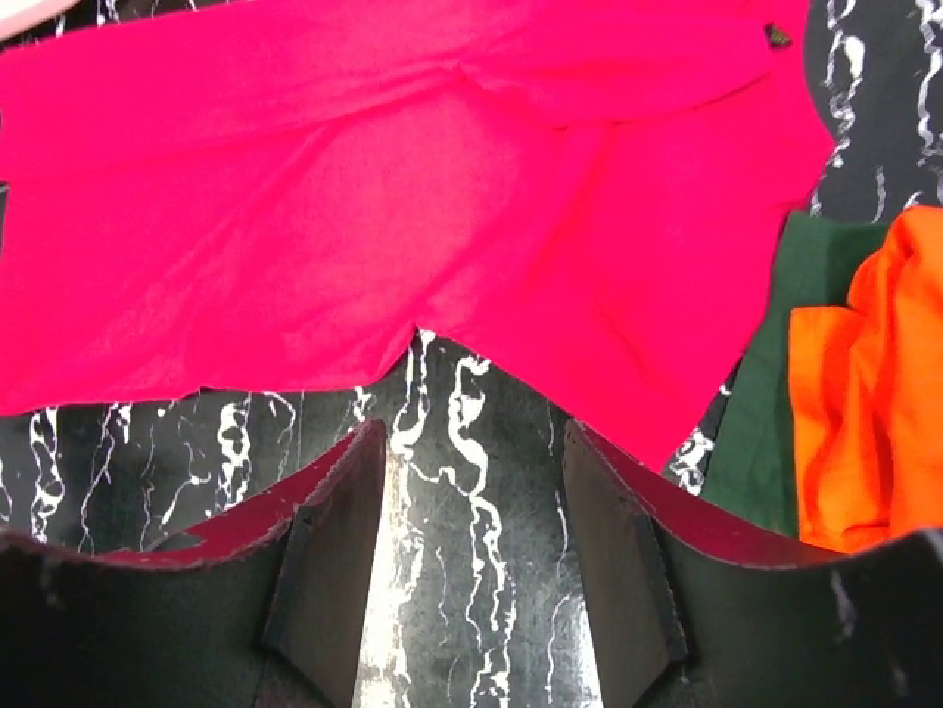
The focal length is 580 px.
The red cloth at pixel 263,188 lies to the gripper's left.
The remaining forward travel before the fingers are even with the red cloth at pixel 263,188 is 11.4 in.
